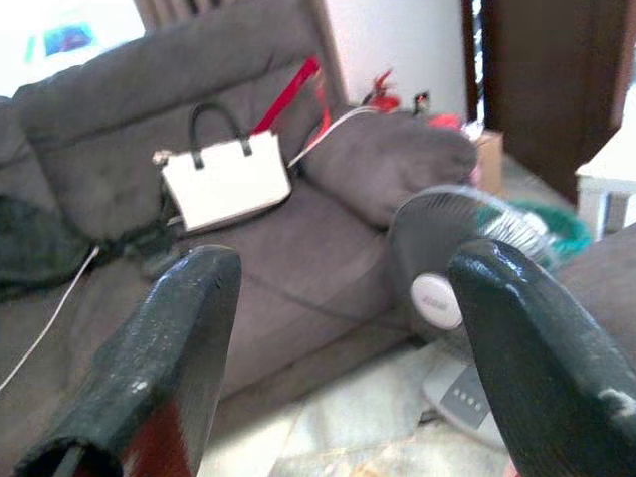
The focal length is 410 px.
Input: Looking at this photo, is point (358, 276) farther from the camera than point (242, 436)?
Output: nope
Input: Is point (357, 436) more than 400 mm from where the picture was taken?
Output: yep
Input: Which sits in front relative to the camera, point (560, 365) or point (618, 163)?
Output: point (560, 365)
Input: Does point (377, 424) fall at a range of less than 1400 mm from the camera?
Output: yep
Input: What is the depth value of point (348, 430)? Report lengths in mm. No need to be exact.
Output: 957 mm
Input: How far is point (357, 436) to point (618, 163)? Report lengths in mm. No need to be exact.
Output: 937 mm
